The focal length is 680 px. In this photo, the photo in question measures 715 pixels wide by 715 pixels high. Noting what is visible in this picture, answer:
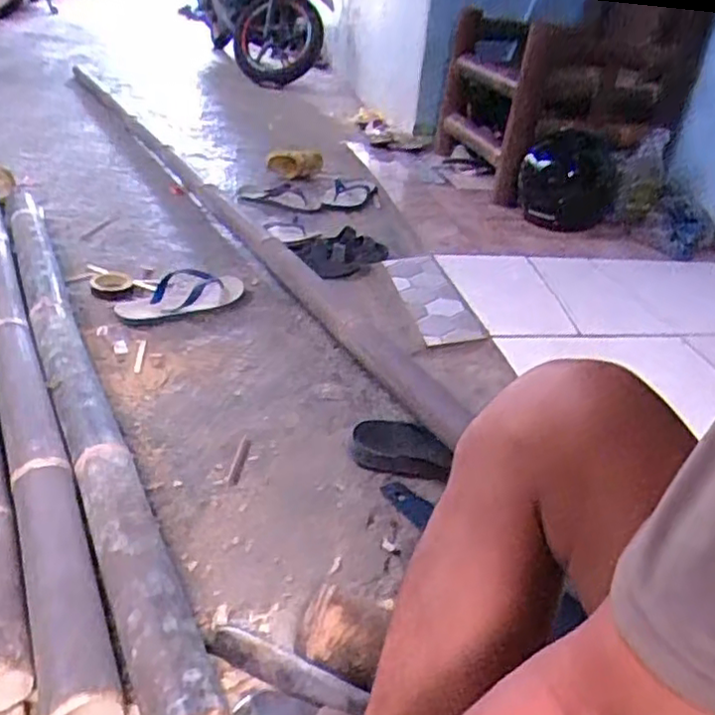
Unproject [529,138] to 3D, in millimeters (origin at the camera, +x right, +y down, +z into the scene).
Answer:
(519, -660, 2034)

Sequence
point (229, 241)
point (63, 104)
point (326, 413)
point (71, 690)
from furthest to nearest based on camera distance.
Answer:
1. point (63, 104)
2. point (229, 241)
3. point (326, 413)
4. point (71, 690)

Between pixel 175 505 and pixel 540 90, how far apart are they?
5.587ft

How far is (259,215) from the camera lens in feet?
5.74

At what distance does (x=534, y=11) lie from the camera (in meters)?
1.91

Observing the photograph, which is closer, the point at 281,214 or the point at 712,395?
the point at 712,395

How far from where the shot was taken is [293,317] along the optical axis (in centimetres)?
133.2

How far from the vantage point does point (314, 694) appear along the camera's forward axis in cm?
67.2

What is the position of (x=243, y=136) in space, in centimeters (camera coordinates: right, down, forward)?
(-42.1, -81.9, 250.2)

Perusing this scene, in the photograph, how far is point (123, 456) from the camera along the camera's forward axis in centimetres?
85.6

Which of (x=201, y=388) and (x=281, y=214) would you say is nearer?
(x=201, y=388)

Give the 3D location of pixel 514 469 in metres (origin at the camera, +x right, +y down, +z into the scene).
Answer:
(0.103, 0.073, 0.440)

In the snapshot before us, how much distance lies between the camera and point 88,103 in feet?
7.47

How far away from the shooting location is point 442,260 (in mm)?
1547

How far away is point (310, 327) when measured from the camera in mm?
1308

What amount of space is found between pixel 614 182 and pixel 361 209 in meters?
0.69

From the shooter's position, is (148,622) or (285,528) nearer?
(148,622)

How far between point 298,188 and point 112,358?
3.178ft

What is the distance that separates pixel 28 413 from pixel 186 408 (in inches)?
9.56

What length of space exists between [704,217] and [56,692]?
6.132ft

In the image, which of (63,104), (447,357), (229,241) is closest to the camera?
(447,357)

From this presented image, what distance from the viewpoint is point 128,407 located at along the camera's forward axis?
1058 millimetres

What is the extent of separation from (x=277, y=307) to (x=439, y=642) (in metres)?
0.98
